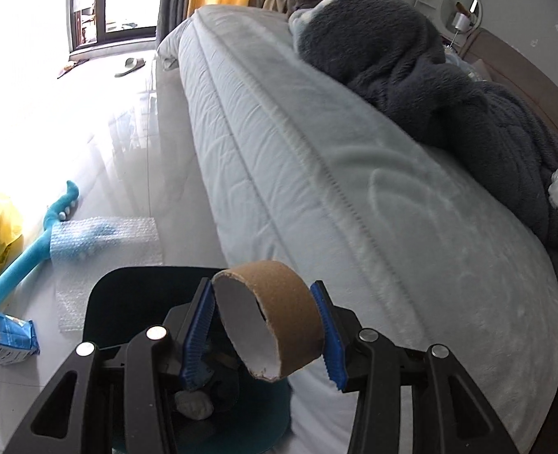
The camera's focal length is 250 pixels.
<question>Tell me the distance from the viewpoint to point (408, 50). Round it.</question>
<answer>roughly 0.23 metres</answer>
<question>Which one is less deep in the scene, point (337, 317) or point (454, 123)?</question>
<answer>point (337, 317)</answer>
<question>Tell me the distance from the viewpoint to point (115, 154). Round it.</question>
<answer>roughly 0.72 metres</answer>
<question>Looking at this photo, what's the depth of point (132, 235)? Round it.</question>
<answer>roughly 0.56 metres</answer>
